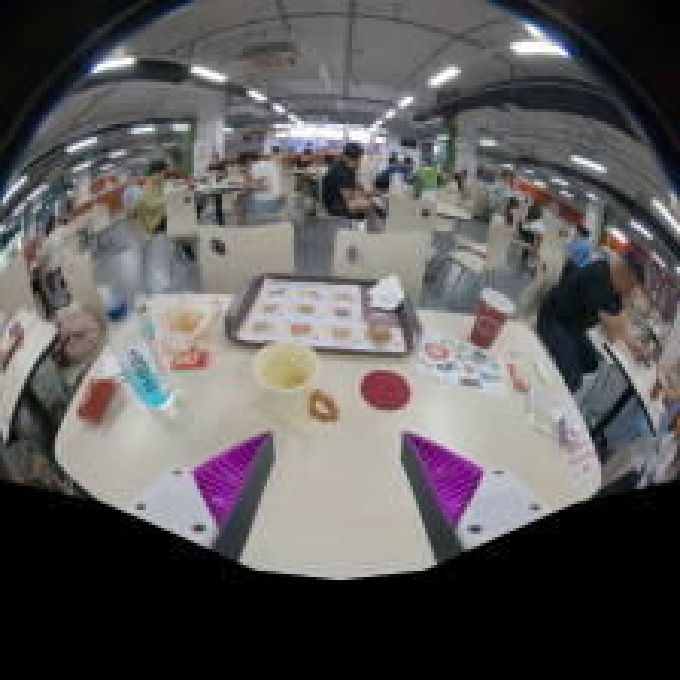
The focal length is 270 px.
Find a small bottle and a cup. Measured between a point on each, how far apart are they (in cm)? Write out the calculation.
Small bottle: at (138, 356), depth ~ 29.8 cm
Cup: at (286, 374), depth ~ 41.3 cm
Gap in the image plane ~ 20.9 cm
Depth gap = 41.3 - 29.8 = 11.5 cm
Distance = sqrt(gap in the image plane**2 + depth gap**2) = sqrt(20.9**2 + 11.5**2) = 23.9 cm
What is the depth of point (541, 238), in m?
3.02
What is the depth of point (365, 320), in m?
0.61
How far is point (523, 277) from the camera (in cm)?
329.7
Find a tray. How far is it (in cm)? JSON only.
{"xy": [405, 317], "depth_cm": 60.6}
